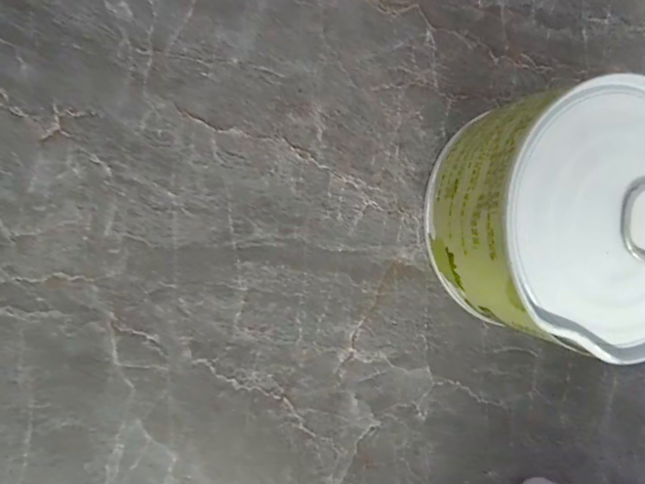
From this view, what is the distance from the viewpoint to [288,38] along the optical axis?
0.700 feet

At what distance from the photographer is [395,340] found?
0.741 feet

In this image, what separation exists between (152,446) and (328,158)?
0.10m

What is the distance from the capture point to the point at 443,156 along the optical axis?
0.22 metres

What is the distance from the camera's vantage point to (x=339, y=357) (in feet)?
0.73

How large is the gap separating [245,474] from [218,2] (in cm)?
14.0

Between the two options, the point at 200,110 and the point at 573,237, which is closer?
the point at 573,237

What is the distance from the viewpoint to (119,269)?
207 millimetres

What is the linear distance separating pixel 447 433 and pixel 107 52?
16.0 cm

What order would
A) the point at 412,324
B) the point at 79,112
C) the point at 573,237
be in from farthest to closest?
the point at 412,324 > the point at 79,112 > the point at 573,237

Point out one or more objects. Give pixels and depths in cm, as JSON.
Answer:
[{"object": "green-labelled can", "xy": [577, 219], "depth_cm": 17.1}, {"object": "grey table", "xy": [178, 375], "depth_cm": 21.2}]

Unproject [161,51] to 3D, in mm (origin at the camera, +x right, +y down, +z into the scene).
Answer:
(-46, -54, 206)

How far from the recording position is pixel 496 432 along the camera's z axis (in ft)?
0.77

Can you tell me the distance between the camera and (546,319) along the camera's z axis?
0.560 feet

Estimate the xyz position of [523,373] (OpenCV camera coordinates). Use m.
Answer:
(0.076, 0.046, 0.237)

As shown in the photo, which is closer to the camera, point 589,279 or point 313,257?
point 589,279

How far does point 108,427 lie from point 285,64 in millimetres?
118

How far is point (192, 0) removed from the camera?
0.680 feet
